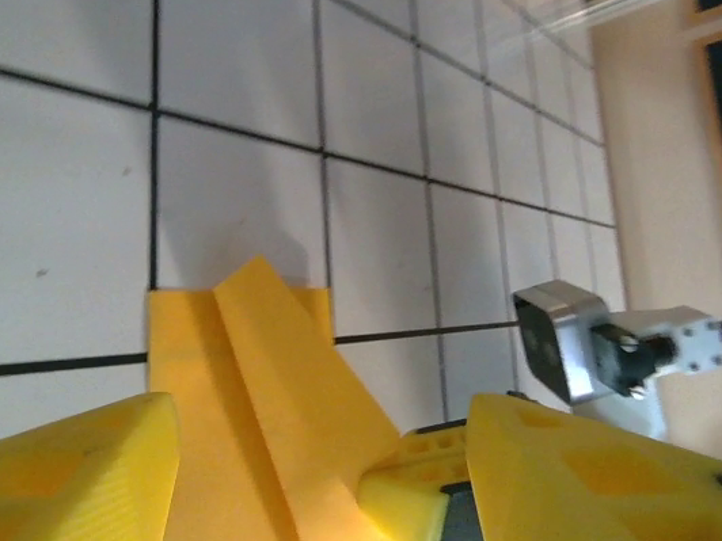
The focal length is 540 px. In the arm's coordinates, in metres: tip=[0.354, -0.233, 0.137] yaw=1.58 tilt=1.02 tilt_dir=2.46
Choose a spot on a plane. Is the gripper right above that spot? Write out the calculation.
Plane: at (240, 370)
Where the gripper would land: (48, 393)
Offset right in the picture ≈ 0.073 m
Offset up in the picture ≈ 0.007 m
Picture right, in the arm's axes = (cos(yaw), sin(yaw)) = (cos(1.58), sin(1.58)) = (-0.009, 1.000)
Picture up, in the arm's axes = (-sin(yaw), cos(yaw)) = (-1.000, -0.009)
Move = offset right · picture right + offset up · picture up = 0.073 · (-0.009, 1.000) + 0.007 · (-1.000, -0.009) = (-0.008, 0.073) m
Goal = tip + move = (0.354, -0.233) + (-0.008, 0.073) = (0.346, -0.160) m
Length of the move = √((-0.008)² + 0.073²) = 0.073 m
Lined up (within 0.02 m)? 0.073 ≥ 0.02, so no
